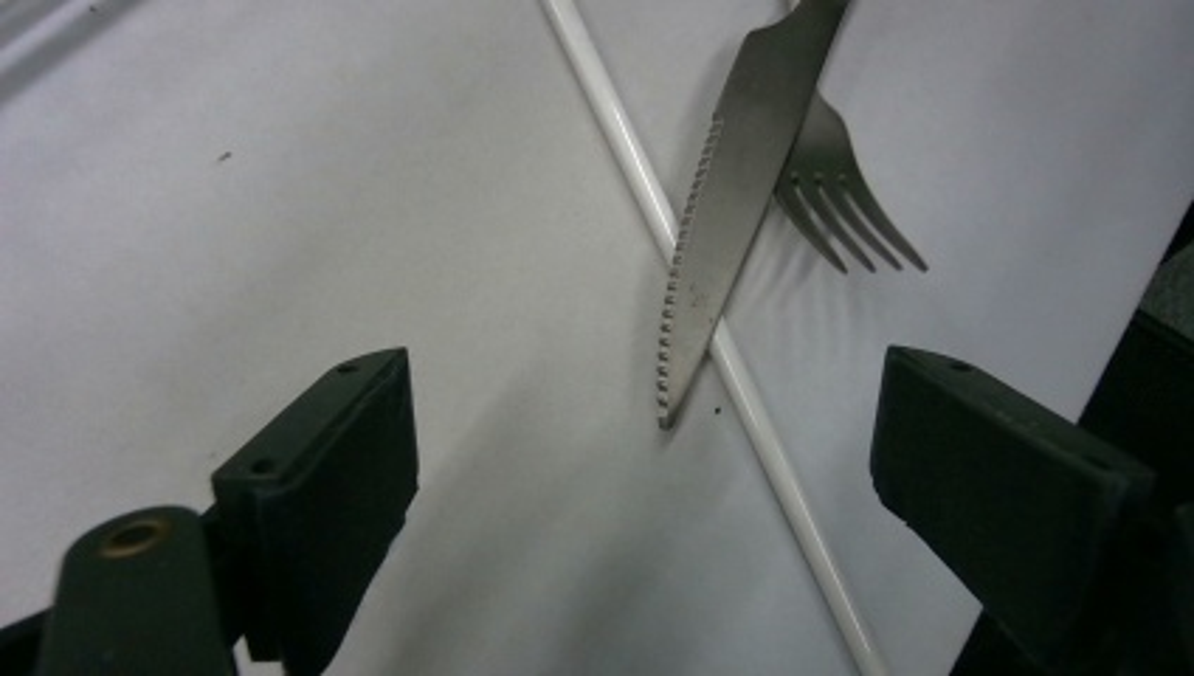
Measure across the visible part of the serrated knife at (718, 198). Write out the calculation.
Actual size ≈ 1.7 cm
Edge pixels: (693, 188), (761, 216)
Size in pixels = sqrt((761 - 693)^2 + (216 - 188)^2) = 74 px
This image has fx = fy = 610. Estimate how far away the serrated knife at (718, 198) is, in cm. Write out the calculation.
Depth = focal length * actual size / size in pixels = 610 * 1.7 / 74 = 14.0 cm
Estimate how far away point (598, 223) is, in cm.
14.2
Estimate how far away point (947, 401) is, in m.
0.080
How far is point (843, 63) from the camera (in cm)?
15.9
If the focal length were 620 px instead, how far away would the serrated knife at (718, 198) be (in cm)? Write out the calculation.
Depth = focal length * actual size / size in pixels = 620 * 1.7 / 74 = 14.2 cm
